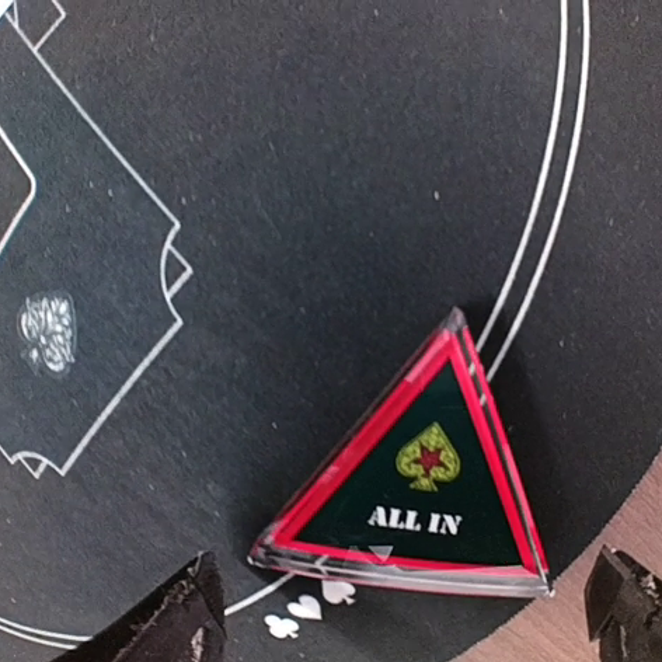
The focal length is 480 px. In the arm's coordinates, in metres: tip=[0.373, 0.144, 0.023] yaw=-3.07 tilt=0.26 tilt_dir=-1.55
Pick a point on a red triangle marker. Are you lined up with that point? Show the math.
Red triangle marker: pixel (418, 484)
Going straight down, the gripper lands at: (409, 577)
Offset right in the image ≈ 0.002 m
Offset up in the image ≈ 0.024 m
Image right, in the arm's axes = (cos(yaw), sin(yaw)) = (cos(-3.07), sin(-3.07)) = (-0.997, -0.072)
Image up, in the arm's axes = (-sin(yaw), cos(yaw)) = (0.072, -0.997)
Move = offset right × image right + offset up × image up = 0.002 × (-0.997, -0.072) + 0.024 × (0.072, -0.997) = (0.000, -0.024) m
New position = tip + move = (0.373, 0.144) + (0.000, -0.024) = (0.373, 0.120) m
Length of the move = √(0.000² + (-0.024)²) = 0.024 m
Lined up (within 0.02 m)? 0.024 ≥ 0.02, so no
